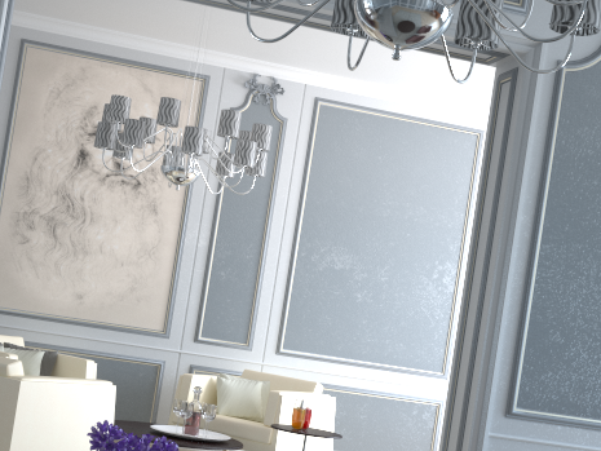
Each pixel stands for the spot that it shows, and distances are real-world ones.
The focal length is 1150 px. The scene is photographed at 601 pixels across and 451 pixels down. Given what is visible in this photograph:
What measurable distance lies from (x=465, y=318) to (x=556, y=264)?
1.43 feet

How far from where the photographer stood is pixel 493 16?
2906 mm

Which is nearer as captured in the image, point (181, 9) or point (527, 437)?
point (527, 437)

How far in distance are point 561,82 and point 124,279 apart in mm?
4005

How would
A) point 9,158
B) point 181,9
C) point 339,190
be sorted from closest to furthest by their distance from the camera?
1. point 181,9
2. point 9,158
3. point 339,190

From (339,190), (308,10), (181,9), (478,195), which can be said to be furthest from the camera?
(339,190)

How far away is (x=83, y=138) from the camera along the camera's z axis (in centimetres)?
780

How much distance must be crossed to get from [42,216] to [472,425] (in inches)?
161

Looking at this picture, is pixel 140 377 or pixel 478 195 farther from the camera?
pixel 140 377

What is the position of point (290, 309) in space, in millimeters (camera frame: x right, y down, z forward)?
(-73, 595, 8080)

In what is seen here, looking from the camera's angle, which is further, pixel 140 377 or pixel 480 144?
pixel 480 144

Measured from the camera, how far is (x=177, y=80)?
26.1ft

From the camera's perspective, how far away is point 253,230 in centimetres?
804

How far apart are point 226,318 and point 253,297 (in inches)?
9.5

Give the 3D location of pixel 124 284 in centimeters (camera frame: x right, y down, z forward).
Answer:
(-120, 41, 781)

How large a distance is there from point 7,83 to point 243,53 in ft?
5.25

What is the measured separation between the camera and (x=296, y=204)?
8.12 m

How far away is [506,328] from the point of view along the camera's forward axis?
4550mm

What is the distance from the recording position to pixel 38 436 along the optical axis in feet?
17.0

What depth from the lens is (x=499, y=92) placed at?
15.9 ft

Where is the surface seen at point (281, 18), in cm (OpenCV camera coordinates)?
(-8, -83, 464)

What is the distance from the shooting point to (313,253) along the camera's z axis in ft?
26.7

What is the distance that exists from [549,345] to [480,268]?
1.38 ft
